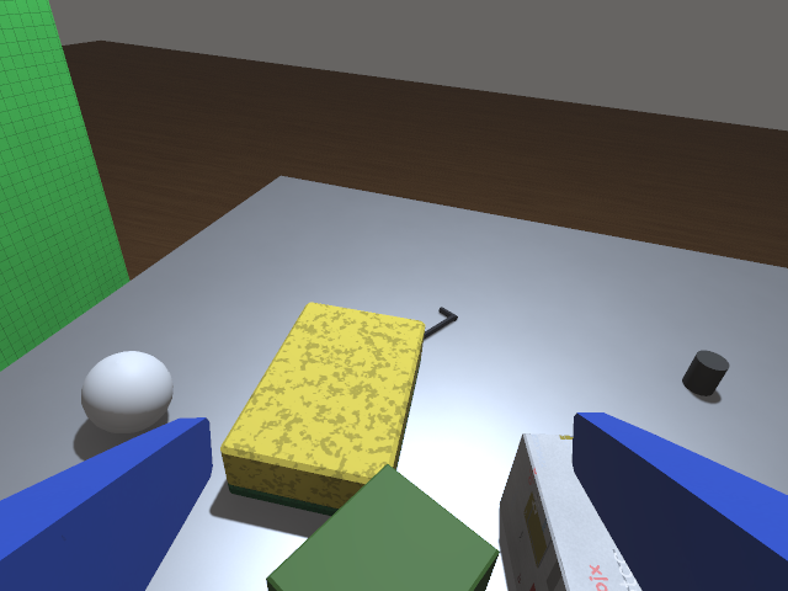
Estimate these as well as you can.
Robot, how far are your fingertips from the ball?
Approximately 15.0cm.
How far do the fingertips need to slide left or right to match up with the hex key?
3.3cm right, more or less.
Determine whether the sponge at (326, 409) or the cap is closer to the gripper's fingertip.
The closer one is the sponge.
